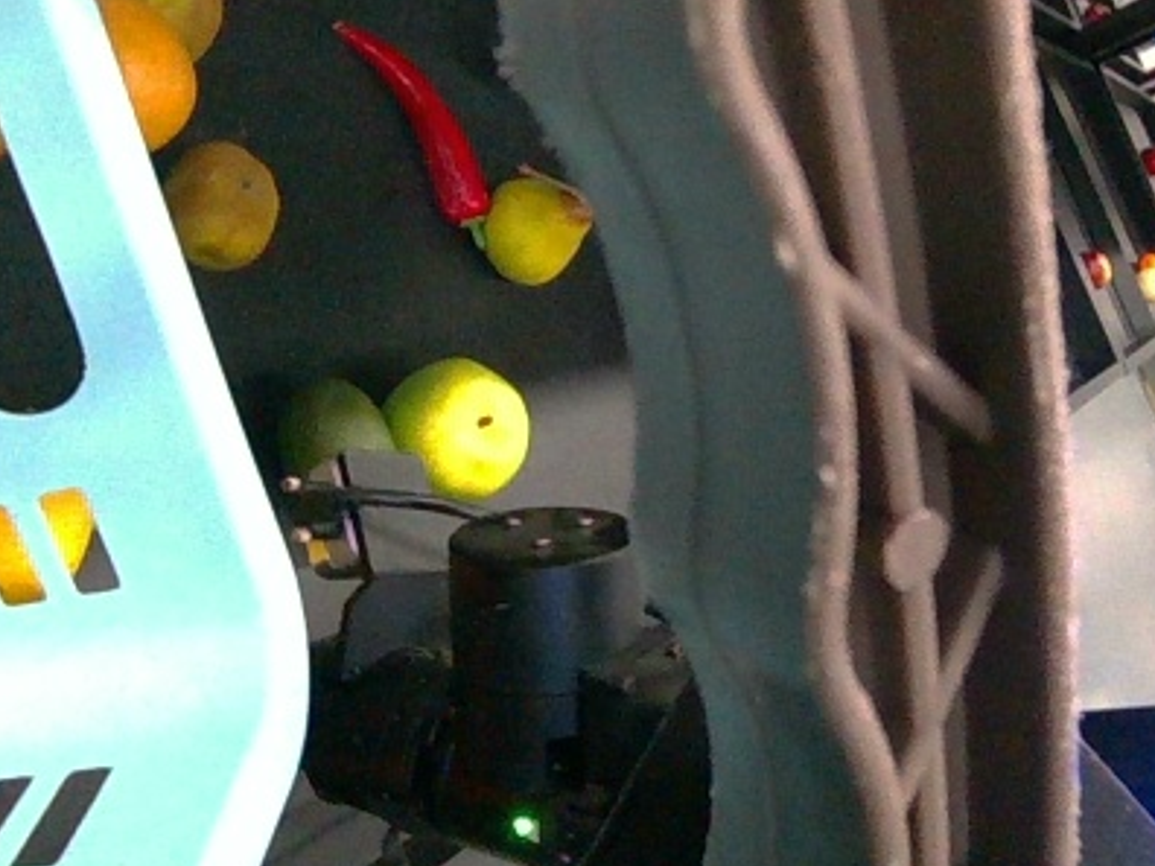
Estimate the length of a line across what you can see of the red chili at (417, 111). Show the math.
Actual size ≈ 13.4 cm
Edges: (373, 34), (478, 216)
Apparent size = sqrt((478 - 373)^2 + (216 - 34)^2) = 210 px
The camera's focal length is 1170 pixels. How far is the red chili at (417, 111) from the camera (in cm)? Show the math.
Distance from the camera = focal length * actual size / apparent size = 1170 * 13.4 / 210 = 74.7 cm
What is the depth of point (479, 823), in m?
0.335
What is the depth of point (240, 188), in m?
0.563
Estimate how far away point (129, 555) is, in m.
0.232
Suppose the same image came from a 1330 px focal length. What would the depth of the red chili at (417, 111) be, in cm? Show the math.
Distance from the camera = focal length * actual size / apparent size = 1330 * 13.4 / 210 = 84.9 cm
